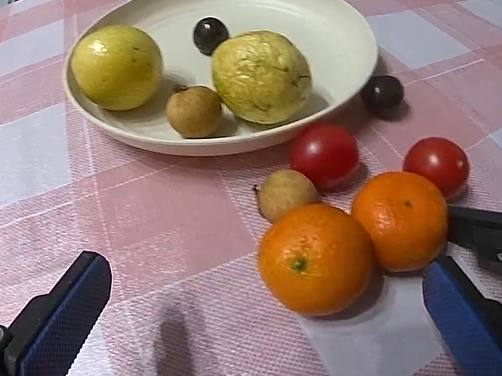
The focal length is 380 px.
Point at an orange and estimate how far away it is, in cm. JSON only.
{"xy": [314, 256], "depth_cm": 14.5}
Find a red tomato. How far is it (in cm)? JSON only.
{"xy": [324, 151], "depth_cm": 20.1}
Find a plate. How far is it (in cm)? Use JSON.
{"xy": [335, 37], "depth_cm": 31.4}
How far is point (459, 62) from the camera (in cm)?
31.5
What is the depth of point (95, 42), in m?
0.228
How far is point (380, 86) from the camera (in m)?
0.249
